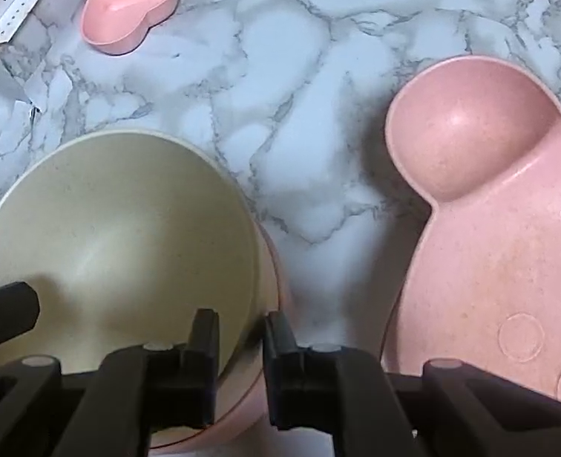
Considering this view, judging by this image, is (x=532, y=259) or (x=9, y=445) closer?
(x=9, y=445)

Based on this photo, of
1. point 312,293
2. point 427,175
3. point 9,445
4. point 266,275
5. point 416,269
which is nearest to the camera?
point 9,445

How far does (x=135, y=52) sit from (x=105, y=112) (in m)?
0.052

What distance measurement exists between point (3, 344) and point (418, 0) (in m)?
0.301

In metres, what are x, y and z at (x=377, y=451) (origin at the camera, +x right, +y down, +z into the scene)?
(0.013, 0.029, 0.067)

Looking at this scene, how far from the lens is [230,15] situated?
1.147 ft

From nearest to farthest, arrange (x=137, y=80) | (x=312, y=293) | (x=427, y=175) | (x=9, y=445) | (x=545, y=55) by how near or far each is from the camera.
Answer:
(x=9, y=445) < (x=427, y=175) < (x=312, y=293) < (x=545, y=55) < (x=137, y=80)

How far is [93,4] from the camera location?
1.183 ft

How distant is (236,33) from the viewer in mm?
341

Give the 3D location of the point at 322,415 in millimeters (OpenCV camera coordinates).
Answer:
(8, 36, 102)

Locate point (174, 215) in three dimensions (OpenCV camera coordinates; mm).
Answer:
(-38, -4, 194)

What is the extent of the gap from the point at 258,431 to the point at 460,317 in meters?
0.099

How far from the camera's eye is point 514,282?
0.213m

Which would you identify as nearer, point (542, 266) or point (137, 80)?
point (542, 266)

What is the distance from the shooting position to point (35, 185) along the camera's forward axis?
0.182 meters

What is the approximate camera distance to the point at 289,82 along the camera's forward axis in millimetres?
314

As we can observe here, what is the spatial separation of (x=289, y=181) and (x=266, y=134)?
0.112 feet

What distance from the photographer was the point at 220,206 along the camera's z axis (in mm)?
177

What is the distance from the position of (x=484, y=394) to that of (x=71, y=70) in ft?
1.173

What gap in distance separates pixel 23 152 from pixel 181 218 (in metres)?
0.203

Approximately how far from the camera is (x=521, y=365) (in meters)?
0.200

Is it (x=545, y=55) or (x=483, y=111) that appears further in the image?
(x=545, y=55)

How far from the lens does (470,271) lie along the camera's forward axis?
211mm
